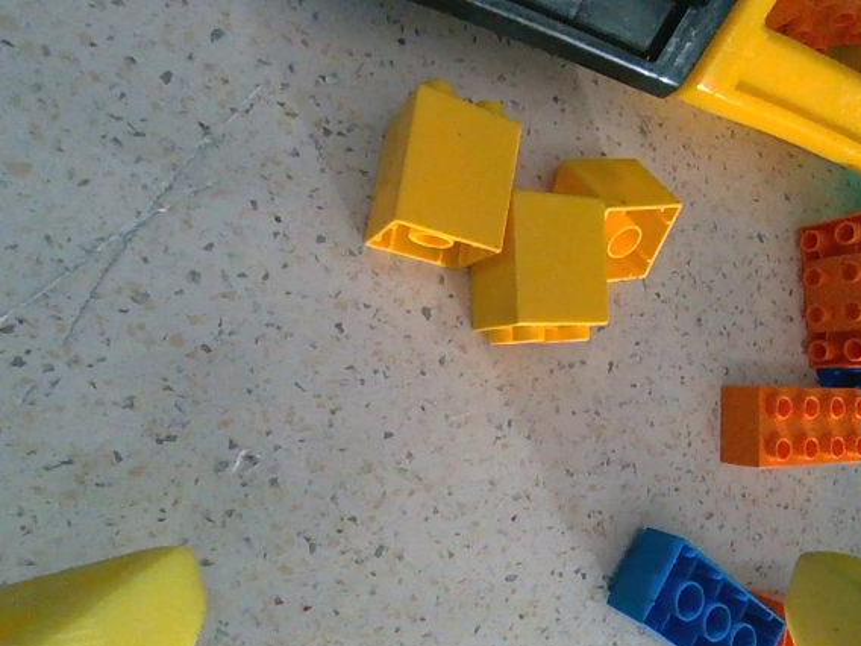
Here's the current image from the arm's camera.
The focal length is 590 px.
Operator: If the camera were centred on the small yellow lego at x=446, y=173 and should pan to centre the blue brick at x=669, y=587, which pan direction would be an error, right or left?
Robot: left
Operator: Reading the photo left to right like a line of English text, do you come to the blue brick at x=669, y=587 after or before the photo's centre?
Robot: after
